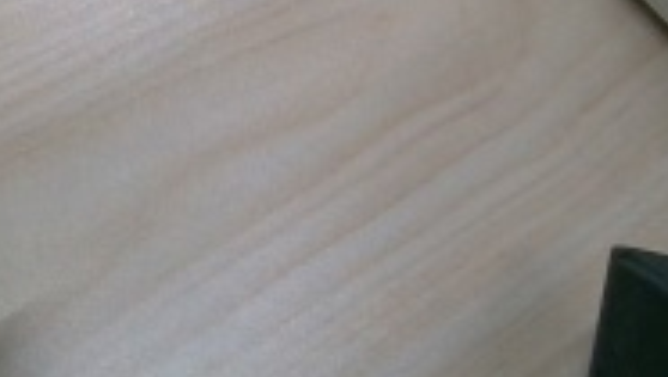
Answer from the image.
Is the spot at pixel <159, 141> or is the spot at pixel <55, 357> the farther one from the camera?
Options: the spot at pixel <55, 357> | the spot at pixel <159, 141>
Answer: the spot at pixel <159, 141>
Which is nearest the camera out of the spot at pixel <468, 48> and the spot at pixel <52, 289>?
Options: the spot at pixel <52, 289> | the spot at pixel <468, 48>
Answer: the spot at pixel <52, 289>
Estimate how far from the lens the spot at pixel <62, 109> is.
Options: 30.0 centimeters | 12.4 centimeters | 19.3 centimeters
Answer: 12.4 centimeters
